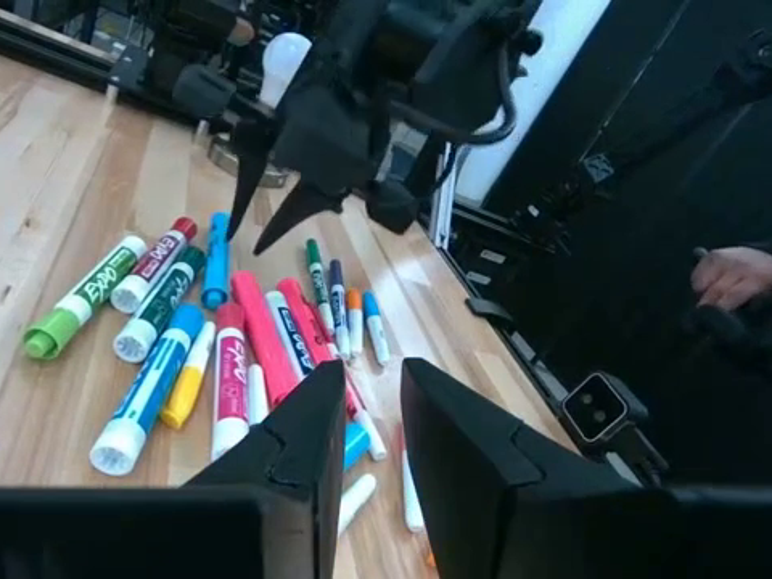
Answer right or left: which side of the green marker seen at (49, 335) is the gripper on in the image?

right

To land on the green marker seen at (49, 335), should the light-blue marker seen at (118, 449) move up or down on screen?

up

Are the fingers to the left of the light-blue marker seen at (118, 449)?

no

